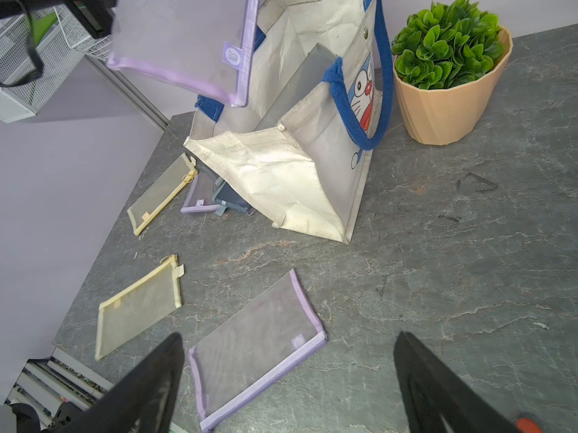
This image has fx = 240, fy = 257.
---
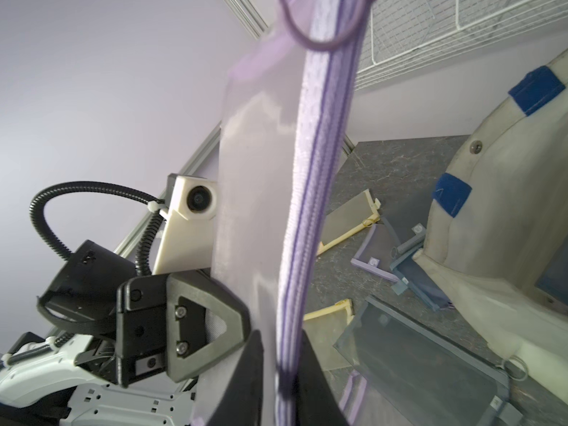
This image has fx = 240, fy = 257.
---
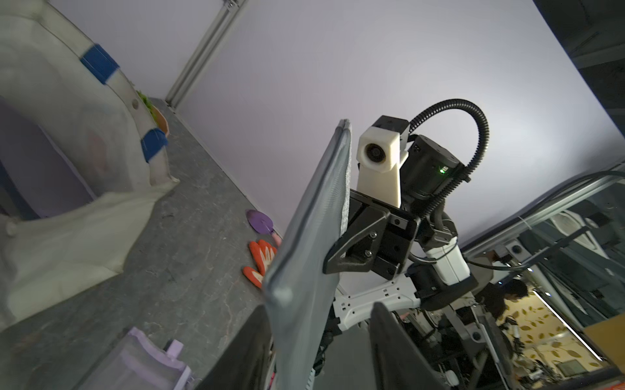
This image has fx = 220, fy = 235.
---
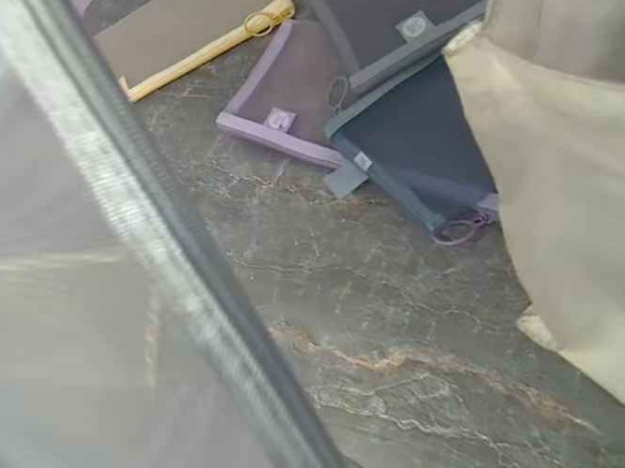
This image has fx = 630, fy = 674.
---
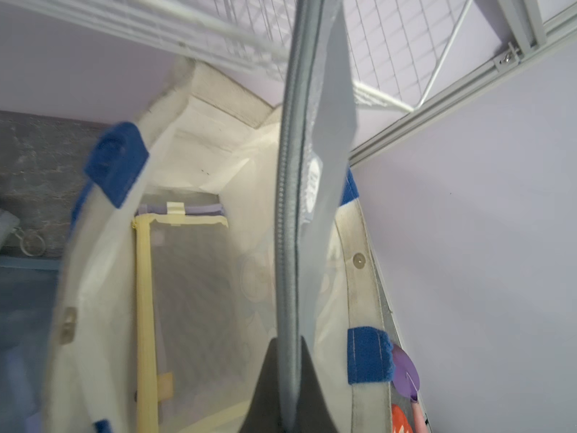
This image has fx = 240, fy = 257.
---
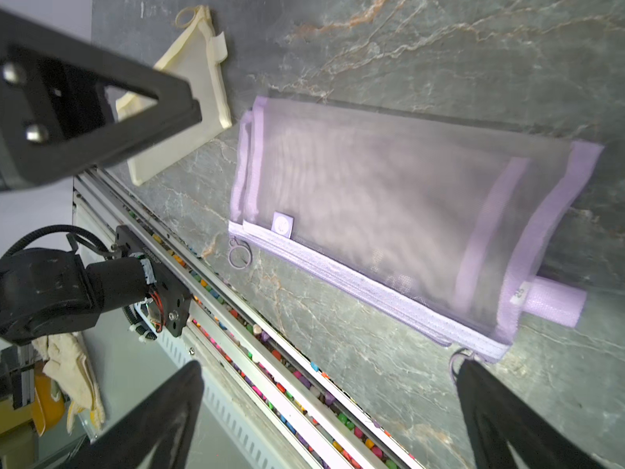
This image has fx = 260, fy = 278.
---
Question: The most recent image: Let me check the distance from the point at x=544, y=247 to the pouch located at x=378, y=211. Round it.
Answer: I get 10 cm.

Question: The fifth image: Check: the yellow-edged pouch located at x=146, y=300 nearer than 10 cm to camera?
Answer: no

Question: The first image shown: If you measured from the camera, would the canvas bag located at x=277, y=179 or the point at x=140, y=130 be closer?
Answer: Pretty sure it's the canvas bag located at x=277, y=179.

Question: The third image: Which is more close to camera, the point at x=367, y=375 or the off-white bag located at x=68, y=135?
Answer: The off-white bag located at x=68, y=135 is in front.

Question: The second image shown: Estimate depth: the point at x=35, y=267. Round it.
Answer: Its depth is about 56 cm.

